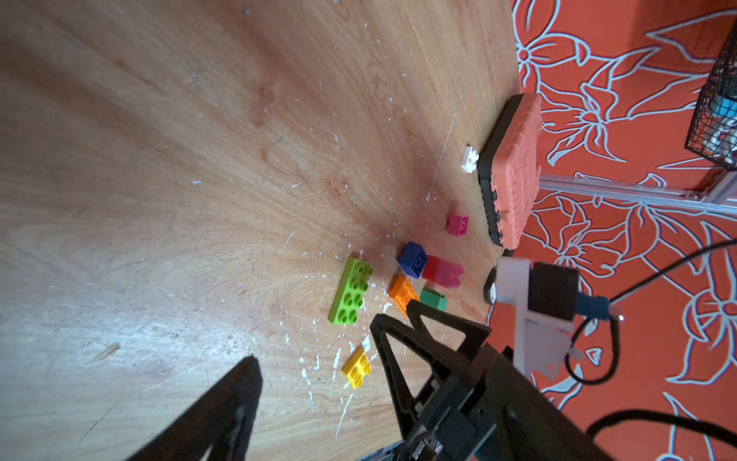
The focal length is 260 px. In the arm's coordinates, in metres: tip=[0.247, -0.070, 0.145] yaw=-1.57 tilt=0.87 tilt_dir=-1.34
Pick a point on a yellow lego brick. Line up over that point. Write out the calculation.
Yellow lego brick: at (357, 368)
Where the gripper would land: (228, 264)
Gap right in the image: about 0.114 m
Gap up in the image: about -0.164 m
Image right, in the arm's axes = (cos(yaw), sin(yaw)) = (cos(-1.57), sin(-1.57)) = (0.001, -1.000)
Image up, in the arm's axes = (-sin(yaw), cos(yaw)) = (1.000, 0.001)
Move = gap right * image right + gap up * image up = 0.114 * (0.001, -1.000) + (-0.164) * (1.000, 0.001) = (-0.164, -0.114) m
Goal = tip + move = (0.247, -0.070) + (-0.164, -0.114) = (0.083, -0.184) m
Distance to move = sqrt((-0.164)^2 + (-0.114)^2) = 0.200 m
Lined up to begin with (within 0.02 m)? 0.200 >= 0.02, so no
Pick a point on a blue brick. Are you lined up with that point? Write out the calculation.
Blue brick: at (413, 258)
Where the gripper would land: (228, 264)
Gap right in the image: about 0.195 m
Gap up in the image: about -0.055 m, after correcting for the viewing angle (in raw pixels, the point is above the landing spot)
Image right, in the arm's axes = (cos(yaw), sin(yaw)) = (cos(-1.57), sin(-1.57)) = (0.001, -1.000)
Image up, in the arm's axes = (-sin(yaw), cos(yaw)) = (1.000, 0.001)
Move = gap right * image right + gap up * image up = 0.195 * (0.001, -1.000) + (-0.055) * (1.000, 0.001) = (-0.055, -0.195) m
Goal = tip + move = (0.247, -0.070) + (-0.055, -0.195) = (0.192, -0.265) m
Distance to move = sqrt((-0.055)^2 + (-0.195)^2) = 0.203 m
Lined up (within 0.02 m)? 0.203 >= 0.02, so no
